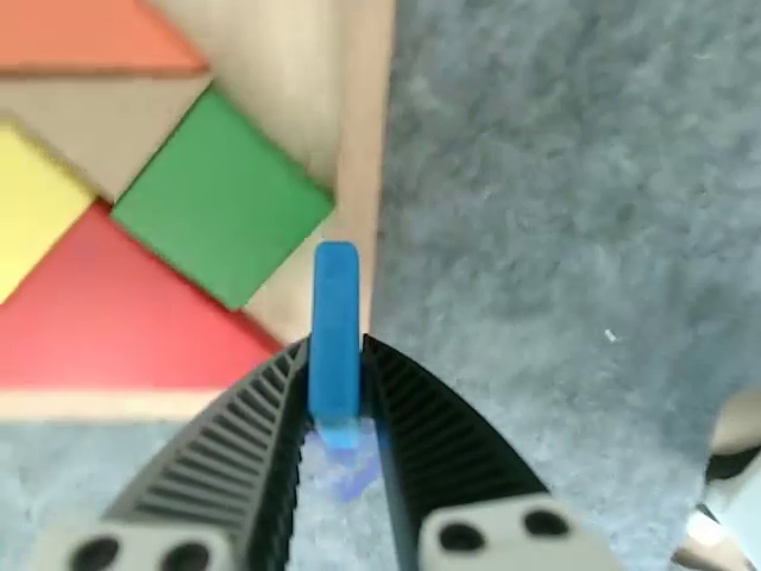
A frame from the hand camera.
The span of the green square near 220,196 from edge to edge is 3.5 cm.
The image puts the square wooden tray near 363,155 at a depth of 11.8 cm.
